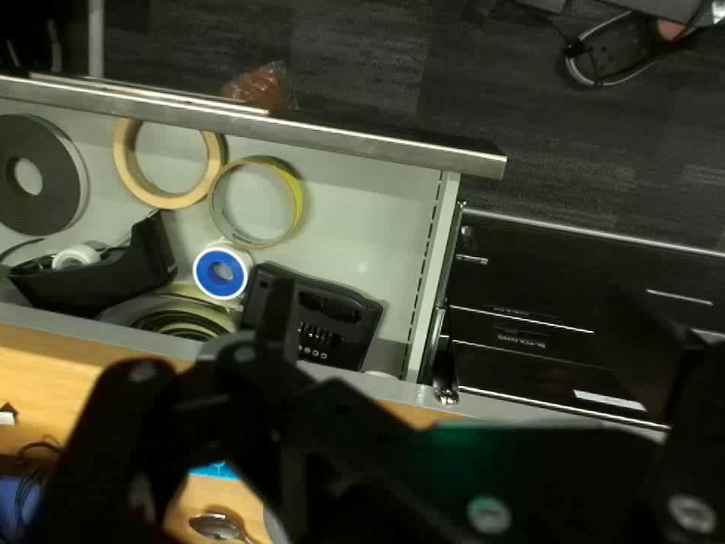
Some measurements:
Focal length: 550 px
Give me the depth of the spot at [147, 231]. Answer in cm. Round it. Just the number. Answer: 56
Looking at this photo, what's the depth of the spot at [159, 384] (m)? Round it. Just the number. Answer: 0.10
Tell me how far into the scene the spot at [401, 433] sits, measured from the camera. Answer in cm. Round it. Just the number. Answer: 8
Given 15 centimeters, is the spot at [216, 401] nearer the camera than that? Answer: yes
